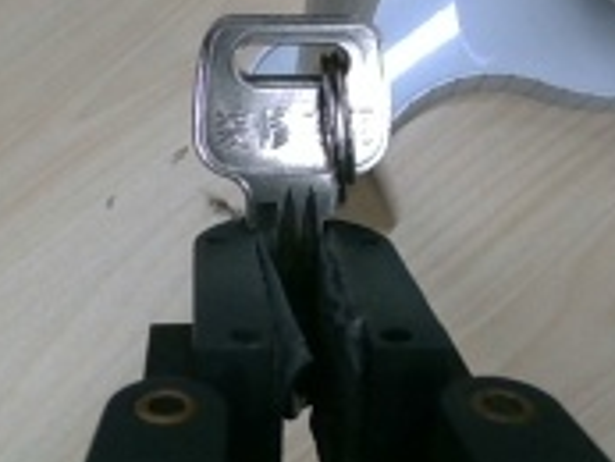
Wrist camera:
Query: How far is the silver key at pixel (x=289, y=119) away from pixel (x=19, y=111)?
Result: 0.226 m.
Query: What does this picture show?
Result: A black robotic gripper is holding a silver key with a metal ring through it above a light wood-grain surface.
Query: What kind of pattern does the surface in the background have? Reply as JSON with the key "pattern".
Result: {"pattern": "wood grain"}
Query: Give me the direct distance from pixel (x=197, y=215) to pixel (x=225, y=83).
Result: 0.192 m.
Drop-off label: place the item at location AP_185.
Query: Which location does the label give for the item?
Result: AP_185
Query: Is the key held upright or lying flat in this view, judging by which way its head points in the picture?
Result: Upright, head at the top
